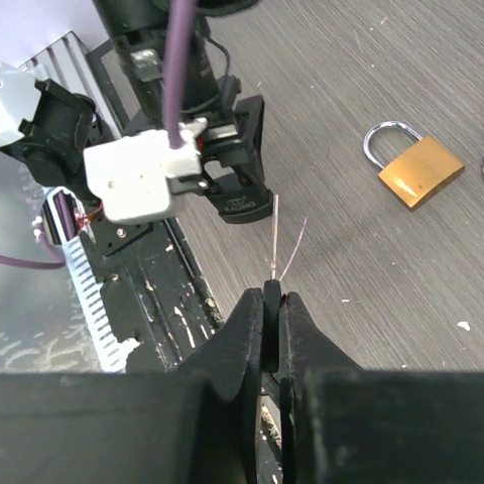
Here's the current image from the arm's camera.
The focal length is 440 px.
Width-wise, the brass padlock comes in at 64 mm.
